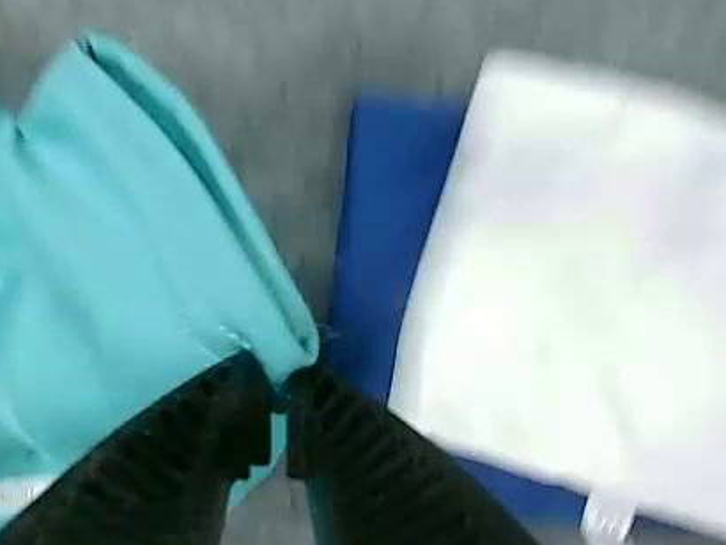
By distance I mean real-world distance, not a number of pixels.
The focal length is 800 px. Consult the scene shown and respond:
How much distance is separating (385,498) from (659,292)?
0.198 meters

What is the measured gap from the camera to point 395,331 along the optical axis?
0.279m

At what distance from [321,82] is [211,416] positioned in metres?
0.197

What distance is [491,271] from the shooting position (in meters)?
0.263

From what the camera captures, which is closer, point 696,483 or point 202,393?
point 202,393

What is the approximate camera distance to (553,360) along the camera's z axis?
10.45 inches

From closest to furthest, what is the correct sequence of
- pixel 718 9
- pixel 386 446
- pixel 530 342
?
pixel 386 446 → pixel 530 342 → pixel 718 9

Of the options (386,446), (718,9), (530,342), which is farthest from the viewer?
(718,9)

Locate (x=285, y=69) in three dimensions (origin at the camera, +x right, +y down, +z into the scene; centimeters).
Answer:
(-2.8, -7.4, 29.2)

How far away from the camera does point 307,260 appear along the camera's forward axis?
293 mm

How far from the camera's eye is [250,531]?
0.292 meters

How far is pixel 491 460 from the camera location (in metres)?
0.277

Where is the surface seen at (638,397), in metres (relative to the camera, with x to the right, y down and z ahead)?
(0.091, 0.041, 0.273)

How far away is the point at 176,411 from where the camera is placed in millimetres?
118

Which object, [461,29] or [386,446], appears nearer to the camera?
[386,446]

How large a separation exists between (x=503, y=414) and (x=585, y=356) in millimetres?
34

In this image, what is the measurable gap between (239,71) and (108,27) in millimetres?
49

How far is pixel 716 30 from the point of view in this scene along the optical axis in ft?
1.025

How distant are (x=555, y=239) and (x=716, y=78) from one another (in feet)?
0.340

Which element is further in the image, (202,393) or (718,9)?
(718,9)

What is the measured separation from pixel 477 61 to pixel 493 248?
7.9cm

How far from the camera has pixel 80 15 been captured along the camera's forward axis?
0.285 meters

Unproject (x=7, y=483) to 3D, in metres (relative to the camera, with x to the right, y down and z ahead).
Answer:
(-0.117, 0.069, 0.260)
